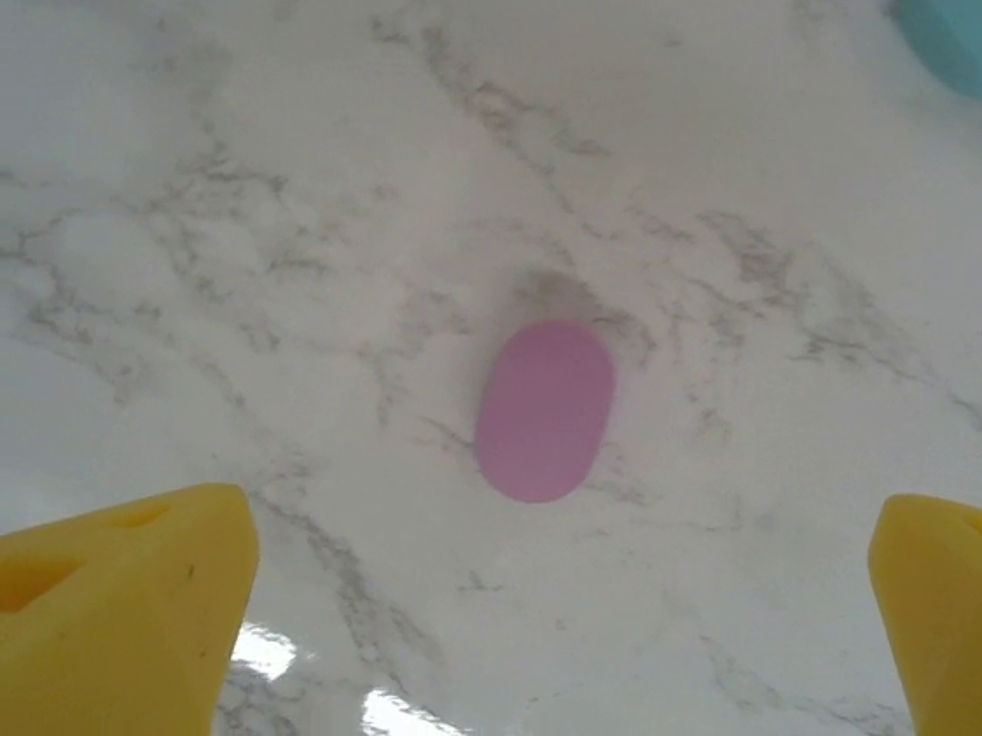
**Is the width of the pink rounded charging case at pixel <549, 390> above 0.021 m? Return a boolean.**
true

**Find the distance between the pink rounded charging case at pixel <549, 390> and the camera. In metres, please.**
Depth: 0.216 m.

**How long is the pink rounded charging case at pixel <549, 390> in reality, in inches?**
close to 2.3 in

